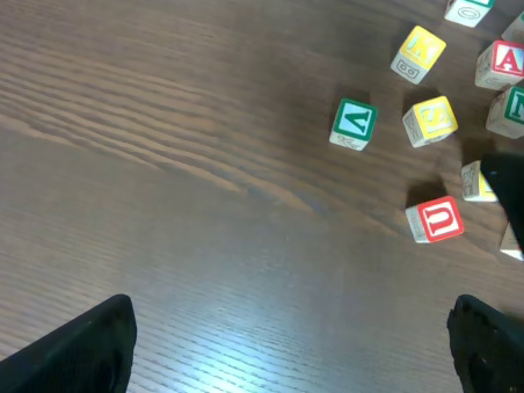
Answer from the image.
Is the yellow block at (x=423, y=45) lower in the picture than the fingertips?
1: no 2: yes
1

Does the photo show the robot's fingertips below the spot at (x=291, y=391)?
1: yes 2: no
2

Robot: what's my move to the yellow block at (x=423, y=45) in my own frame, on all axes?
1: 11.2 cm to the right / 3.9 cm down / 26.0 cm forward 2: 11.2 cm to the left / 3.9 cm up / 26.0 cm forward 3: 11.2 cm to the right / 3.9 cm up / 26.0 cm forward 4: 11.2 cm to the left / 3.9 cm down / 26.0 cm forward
3

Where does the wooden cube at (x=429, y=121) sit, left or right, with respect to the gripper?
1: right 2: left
1

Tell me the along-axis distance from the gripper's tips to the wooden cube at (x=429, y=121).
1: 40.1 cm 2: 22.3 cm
2

